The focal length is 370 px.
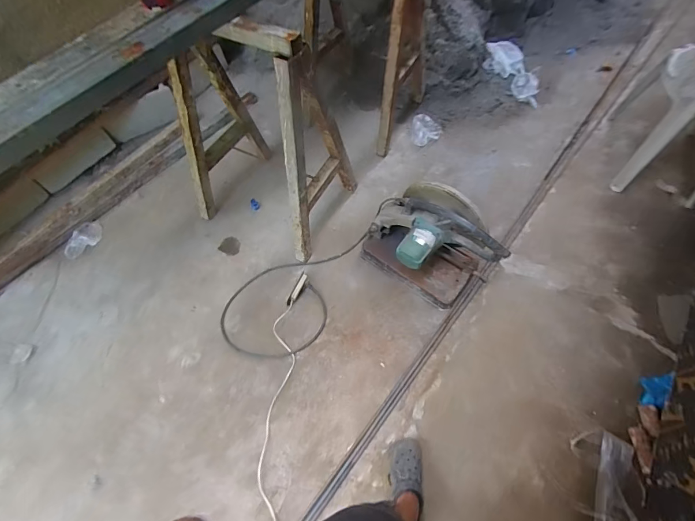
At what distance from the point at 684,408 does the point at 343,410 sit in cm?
106.9

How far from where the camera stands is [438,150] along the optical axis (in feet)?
6.25

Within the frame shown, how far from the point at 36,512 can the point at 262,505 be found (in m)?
0.76

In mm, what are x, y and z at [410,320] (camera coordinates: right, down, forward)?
(249, 237, 1476)

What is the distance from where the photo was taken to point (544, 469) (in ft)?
3.84

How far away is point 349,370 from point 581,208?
1.24 meters

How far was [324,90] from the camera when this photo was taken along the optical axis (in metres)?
2.11

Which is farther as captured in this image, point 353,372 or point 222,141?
point 222,141

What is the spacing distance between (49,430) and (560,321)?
193.2 centimetres

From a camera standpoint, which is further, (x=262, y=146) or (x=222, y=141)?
(x=262, y=146)

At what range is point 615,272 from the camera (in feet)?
4.89

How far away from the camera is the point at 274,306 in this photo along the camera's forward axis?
149.1 cm

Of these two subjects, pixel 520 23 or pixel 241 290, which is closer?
pixel 241 290

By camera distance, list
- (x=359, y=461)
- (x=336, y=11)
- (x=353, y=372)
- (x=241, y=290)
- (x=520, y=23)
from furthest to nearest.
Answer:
1. (x=520, y=23)
2. (x=336, y=11)
3. (x=241, y=290)
4. (x=353, y=372)
5. (x=359, y=461)

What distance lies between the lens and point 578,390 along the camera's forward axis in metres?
1.29

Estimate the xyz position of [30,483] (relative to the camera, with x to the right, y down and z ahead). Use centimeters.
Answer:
(-108.5, 76.7, 127.4)

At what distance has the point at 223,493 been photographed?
1.21 m

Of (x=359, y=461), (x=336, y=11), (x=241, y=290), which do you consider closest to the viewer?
(x=359, y=461)

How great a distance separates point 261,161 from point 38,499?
61.07 inches

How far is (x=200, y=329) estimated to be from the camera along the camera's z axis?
149.3 cm

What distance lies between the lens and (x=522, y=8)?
2.15 m

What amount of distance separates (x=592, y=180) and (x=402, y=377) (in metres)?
1.28

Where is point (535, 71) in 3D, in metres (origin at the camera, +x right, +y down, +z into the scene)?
(1.049, -1.059, 2.075)
